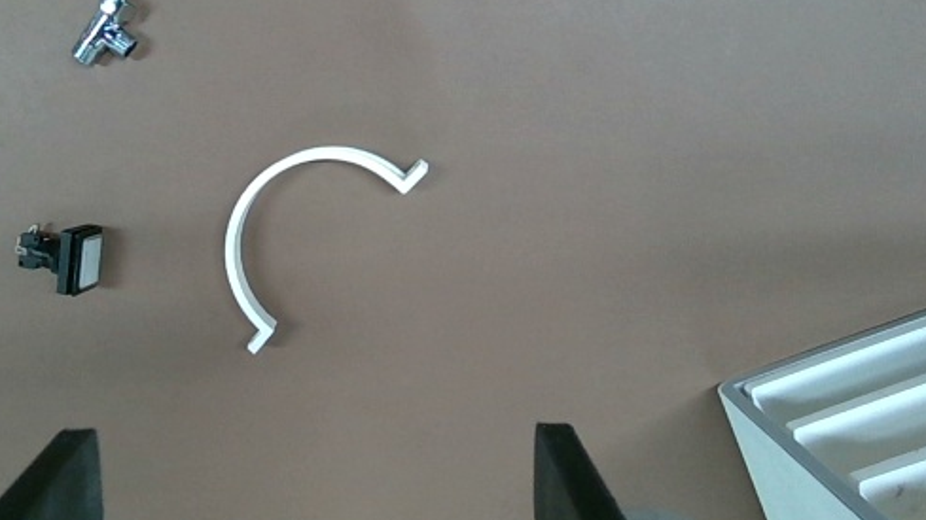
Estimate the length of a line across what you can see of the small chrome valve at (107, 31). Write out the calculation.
True size ≈ 3.5 cm
Endpoints: (92, 23), (133, 46)
Apparent size = √((133 - 92)² + (46 - 23)²) = 47 px
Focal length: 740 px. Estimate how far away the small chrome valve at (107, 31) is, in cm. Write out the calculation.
Distance from the camera = focal length × true size / apparent size = 740 × 3.5 / 47 = 55.1 cm
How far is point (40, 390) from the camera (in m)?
0.60
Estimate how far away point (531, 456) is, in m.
0.59
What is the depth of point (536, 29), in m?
0.56
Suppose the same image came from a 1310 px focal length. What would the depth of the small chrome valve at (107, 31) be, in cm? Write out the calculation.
Distance from the camera = focal length × true size / apparent size = 1310 × 3.5 / 47 = 97.6 cm
